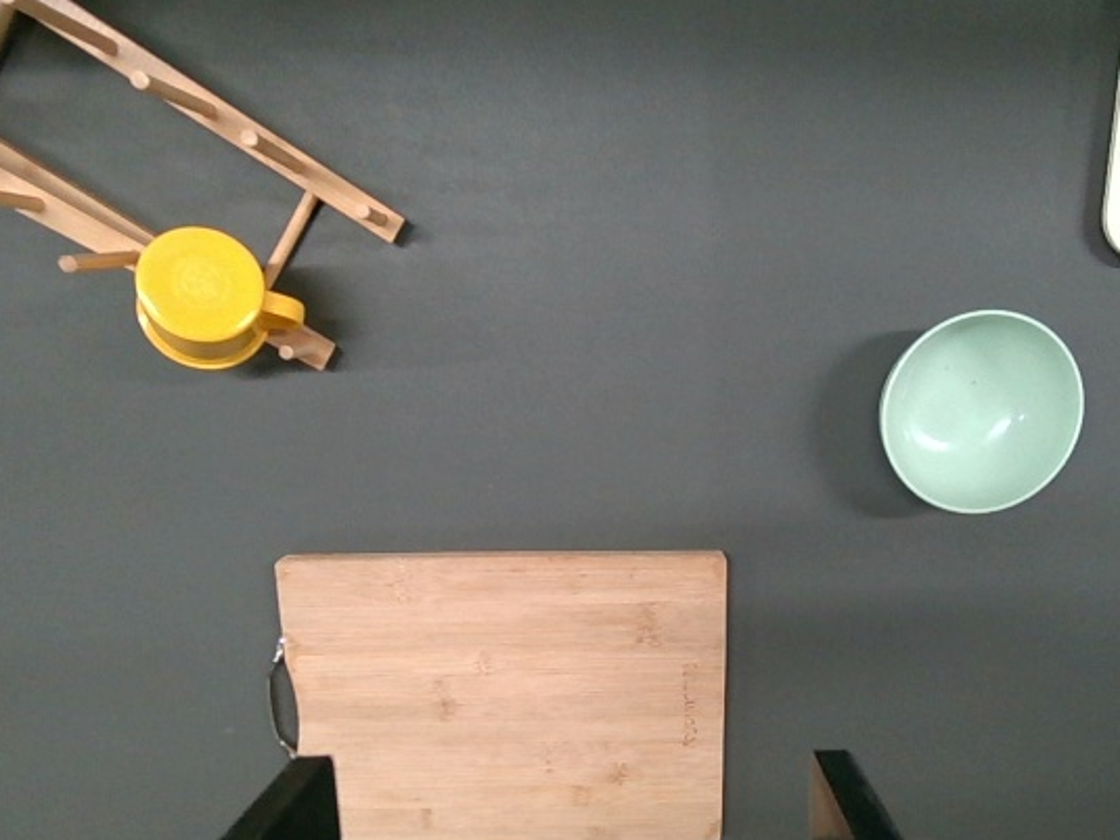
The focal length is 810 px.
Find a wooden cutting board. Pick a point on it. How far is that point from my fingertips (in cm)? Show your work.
Where the fingertips would meet: at (577, 805), depth ≈ 16.4 cm
Wooden cutting board: at (493, 698), depth ≈ 61.6 cm
Ahead = object depth - fingertip depth = 61.6 - 16.4 = 45.2 cm
Right of the fingertips ≈ -9.2 cm
Down from the fingertips ≈ 8.9 cm
Straight-line distance = √(ahead² + right² + down²) = √(45.2² + (-9.2)² + 8.9²) = 47.0 cm
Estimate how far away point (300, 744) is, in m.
0.624
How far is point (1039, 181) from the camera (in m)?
0.553
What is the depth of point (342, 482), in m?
0.592
